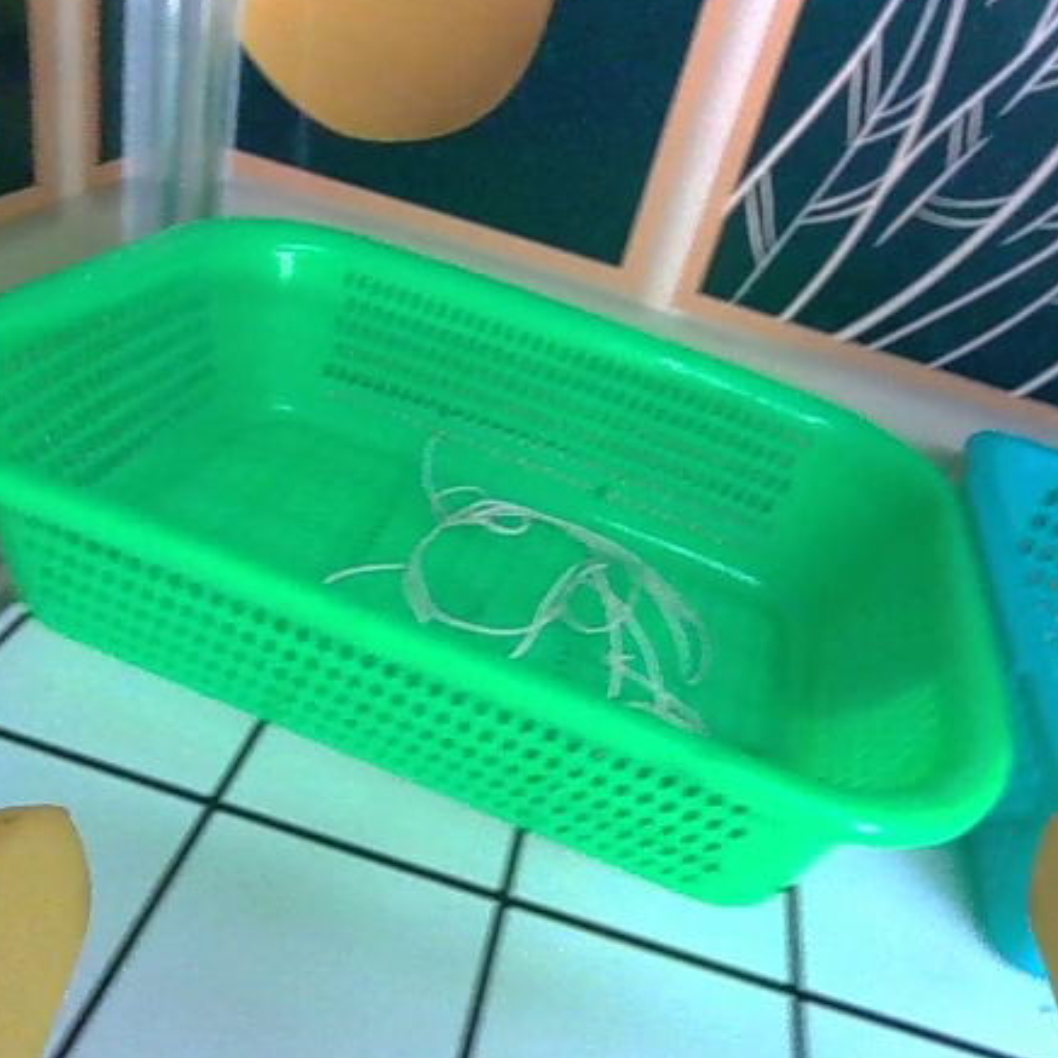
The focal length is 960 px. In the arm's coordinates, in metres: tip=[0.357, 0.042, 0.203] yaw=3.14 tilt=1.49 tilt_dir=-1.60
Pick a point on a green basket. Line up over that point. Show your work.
Green basket: at (451, 676)
Where the gripper would land: below the picture
Offset right in the picture ~ -0.001 m
Offset up in the picture ~ 0.135 m
Picture right, in the arm's axes = (cos(yaw), sin(yaw)) = (cos(3.14), sin(3.14)) = (-1.000, 0.002)
Picture up, in the arm's axes = (-sin(yaw), cos(yaw)) = (-0.002, -1.000)
Move = offset right * picture right + offset up * picture up = -0.001 * (-1.000, 0.002) + 0.135 * (-0.002, -1.000) = (0.001, -0.135) m
New position = tip + move = (0.357, 0.042) + (0.001, -0.135) = (0.358, -0.093) m
Distance to move = sqrt(0.001**2 + (-0.135)**2) = 0.135 m
Lined up before moving (within 0.02 m)? 0.135 >= 0.02, so no
